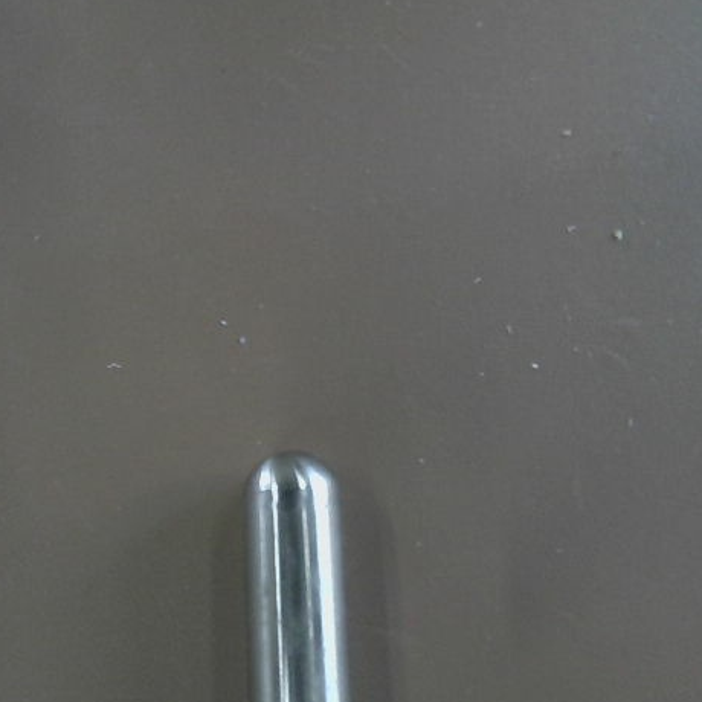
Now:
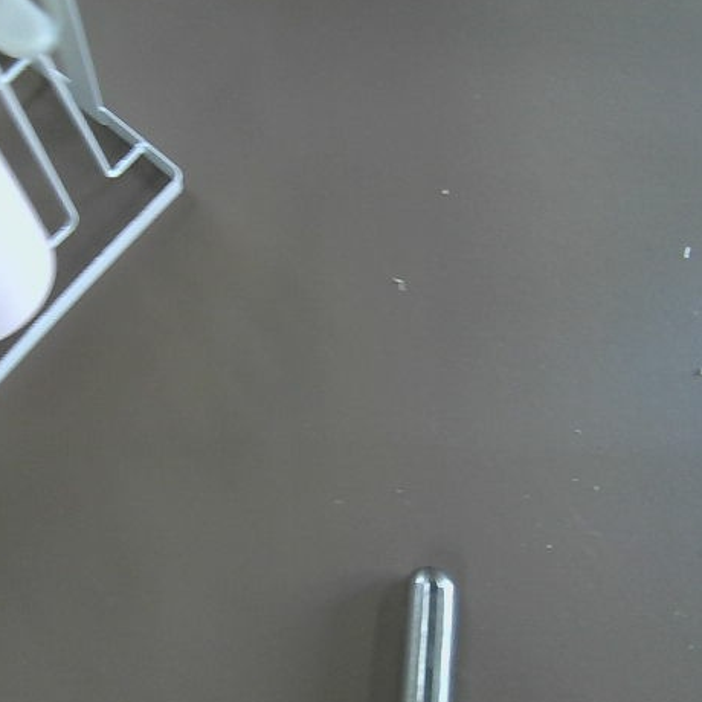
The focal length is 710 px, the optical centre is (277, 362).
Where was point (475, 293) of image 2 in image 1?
out of view
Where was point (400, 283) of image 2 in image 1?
out of view
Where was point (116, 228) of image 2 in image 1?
out of view
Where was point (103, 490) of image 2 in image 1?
out of view
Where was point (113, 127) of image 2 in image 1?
out of view
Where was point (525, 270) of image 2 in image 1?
out of view
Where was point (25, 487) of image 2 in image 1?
out of view
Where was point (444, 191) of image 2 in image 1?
out of view
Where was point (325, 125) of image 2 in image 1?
out of view
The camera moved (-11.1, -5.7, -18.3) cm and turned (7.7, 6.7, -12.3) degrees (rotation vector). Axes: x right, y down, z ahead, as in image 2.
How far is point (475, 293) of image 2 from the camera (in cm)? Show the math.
Same point in image 1: out of view, so can't triangulate
Estimated depth ~ 39.8 cm
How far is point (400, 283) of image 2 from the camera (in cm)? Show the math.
Same point in image 1: out of view, so can't triangulate
Estimated depth ~ 39.5 cm
